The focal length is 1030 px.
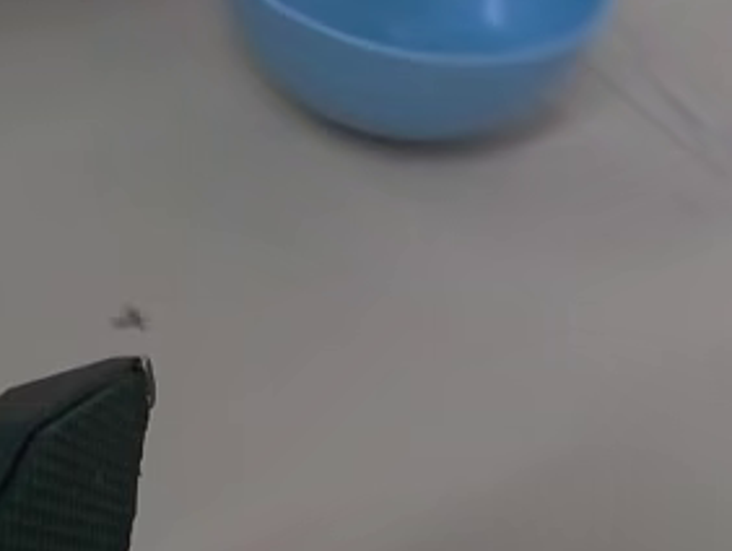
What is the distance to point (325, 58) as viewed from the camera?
291 millimetres

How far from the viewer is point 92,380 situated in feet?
0.296

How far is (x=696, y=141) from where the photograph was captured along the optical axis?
1.206 feet

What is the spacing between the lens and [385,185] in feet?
1.052

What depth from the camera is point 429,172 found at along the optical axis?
328 mm

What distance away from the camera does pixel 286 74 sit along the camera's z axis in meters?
0.309

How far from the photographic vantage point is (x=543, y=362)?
0.282m
